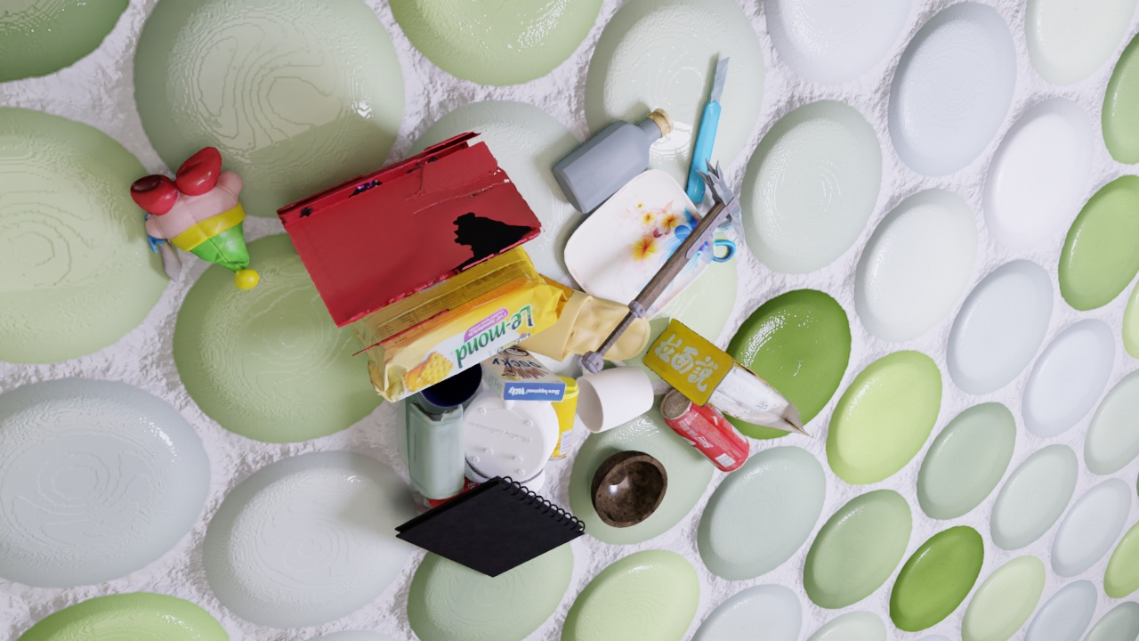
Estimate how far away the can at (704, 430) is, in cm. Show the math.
Opposite edges: (665, 394), (744, 462)
Actual span ≈ 16.0 cm
Apparent span = √((744 - 665)² + (462 - 394)²) = 104 px
Focal length ≈ 820 px
Distance from the camera = focal length × actual span / apparent span = 820 × 16.0 / 104 = 126.2 cm
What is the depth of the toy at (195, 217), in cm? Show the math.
Opposite edges: (198, 151), (249, 290)
Actual span ≈ 15.3 cm
Apparent span = √((249 - 198)² + (290 - 151)²) = 148 px
Distance from the camera = focal length × actual span / apparent span = 820 × 15.3 / 148 = 84.8 cm
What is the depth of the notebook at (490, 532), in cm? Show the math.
Opposite edges: (396, 536), (583, 525)
Actual span ≈ 25.3 cm
Apparent span = √((583 - 396)² + (536 - 525)²) = 187 px
Distance from the camera = focal length × actual span / apparent span = 820 × 25.3 / 187 = 110.9 cm
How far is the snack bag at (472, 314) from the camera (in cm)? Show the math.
Opposite edges: (369, 380), (564, 289)
Actual span ≈ 24.9 cm
Apparent span = √((564 - 369)² + (380 - 289)²) = 215 px
Distance from the camera = focal length × actual span / apparent span = 820 × 24.9 / 215 = 95.0 cm
